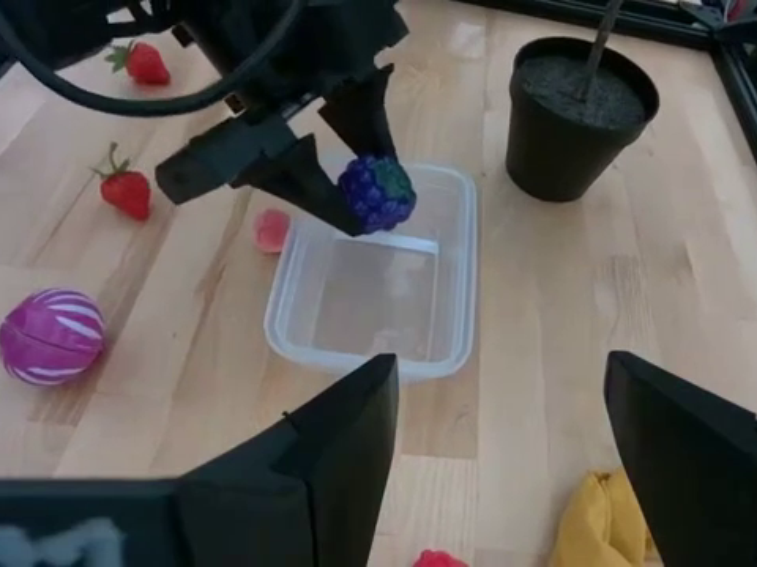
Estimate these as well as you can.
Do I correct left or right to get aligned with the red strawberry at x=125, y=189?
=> Left.
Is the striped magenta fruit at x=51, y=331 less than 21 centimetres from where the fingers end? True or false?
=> False.
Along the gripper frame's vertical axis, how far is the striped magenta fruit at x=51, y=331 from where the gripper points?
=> Down: 6.4 centimetres.
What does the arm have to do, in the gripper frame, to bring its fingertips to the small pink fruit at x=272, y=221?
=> Left: 14.2 centimetres / down: 3.1 centimetres / forward: 27.0 centimetres.
